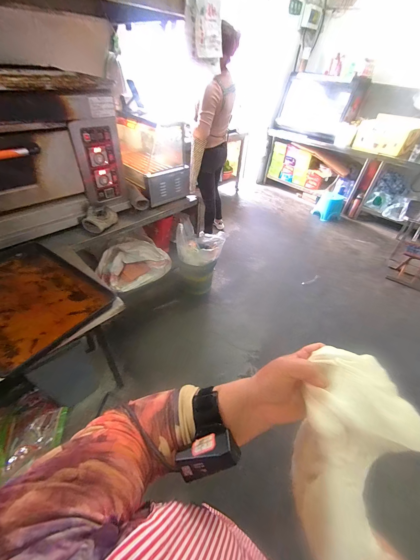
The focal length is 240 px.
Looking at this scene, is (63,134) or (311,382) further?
(63,134)

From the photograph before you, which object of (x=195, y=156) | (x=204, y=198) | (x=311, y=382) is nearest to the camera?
(x=311, y=382)

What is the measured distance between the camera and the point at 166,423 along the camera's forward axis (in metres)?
0.30

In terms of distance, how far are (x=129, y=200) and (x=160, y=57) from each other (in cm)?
122.6

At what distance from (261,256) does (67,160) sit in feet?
5.99

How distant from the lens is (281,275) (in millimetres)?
2253

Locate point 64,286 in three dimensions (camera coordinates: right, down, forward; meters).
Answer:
(-0.604, 0.028, 0.981)

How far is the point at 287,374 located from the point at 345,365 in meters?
0.07

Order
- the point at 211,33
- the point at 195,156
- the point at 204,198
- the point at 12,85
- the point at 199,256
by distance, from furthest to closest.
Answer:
1. the point at 204,198
2. the point at 195,156
3. the point at 199,256
4. the point at 211,33
5. the point at 12,85

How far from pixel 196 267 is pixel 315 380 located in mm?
1688

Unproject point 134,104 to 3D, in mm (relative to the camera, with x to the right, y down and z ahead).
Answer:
(-514, -1197, 1609)

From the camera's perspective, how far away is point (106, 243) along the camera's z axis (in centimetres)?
177.7

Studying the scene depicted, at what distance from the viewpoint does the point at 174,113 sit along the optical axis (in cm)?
203.0

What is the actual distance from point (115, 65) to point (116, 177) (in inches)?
44.05

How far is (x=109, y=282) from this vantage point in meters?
1.64

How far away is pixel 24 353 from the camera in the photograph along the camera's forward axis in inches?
29.63

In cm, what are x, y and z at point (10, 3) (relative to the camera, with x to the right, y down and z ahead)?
(-116.5, -160.9, 137.5)

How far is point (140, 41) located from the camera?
1.73 meters

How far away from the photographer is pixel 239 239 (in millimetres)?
2742

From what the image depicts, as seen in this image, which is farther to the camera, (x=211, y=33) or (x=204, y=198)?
(x=204, y=198)

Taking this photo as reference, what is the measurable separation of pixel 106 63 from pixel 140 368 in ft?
7.84

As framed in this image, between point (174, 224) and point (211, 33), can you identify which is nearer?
point (211, 33)

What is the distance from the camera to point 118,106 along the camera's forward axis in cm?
189.7
